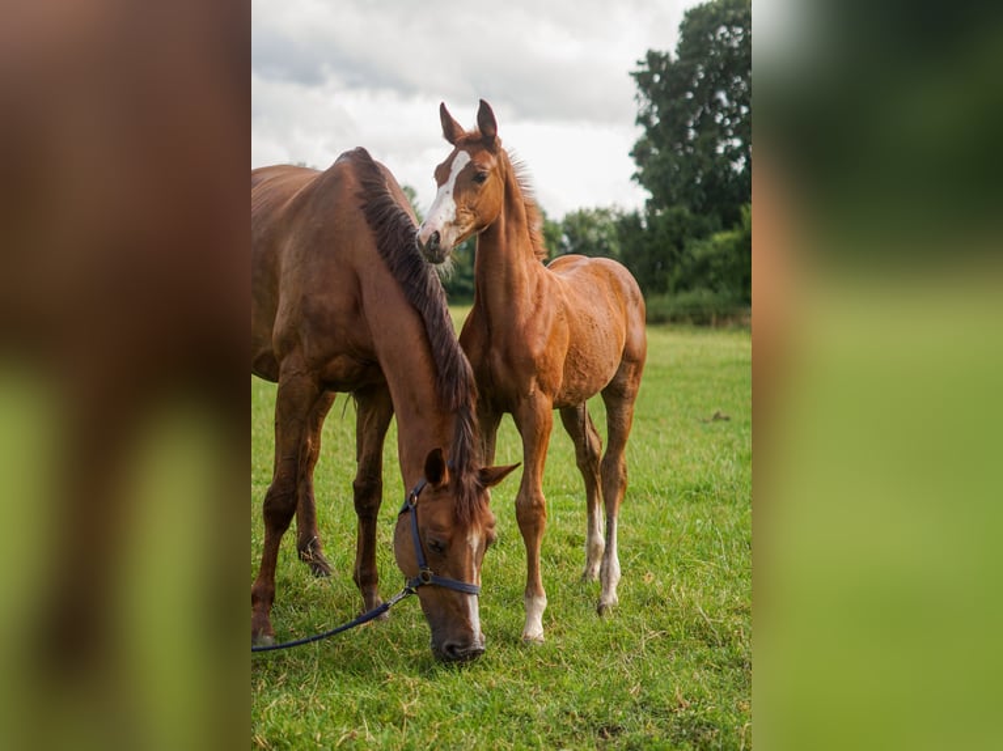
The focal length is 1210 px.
What depth does the camera see the dark lead rope on grass at, in m? Return JSON.

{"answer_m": 3.64}

